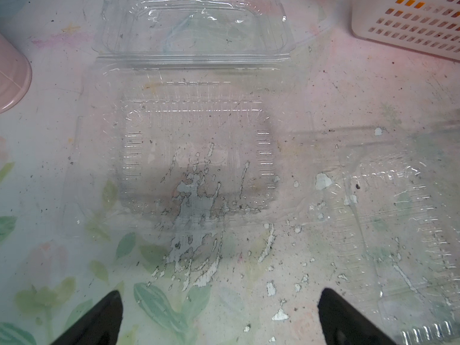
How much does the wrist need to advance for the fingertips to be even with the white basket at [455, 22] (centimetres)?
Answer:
22 centimetres
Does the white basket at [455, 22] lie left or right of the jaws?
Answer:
Right
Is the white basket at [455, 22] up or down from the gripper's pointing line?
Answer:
Up
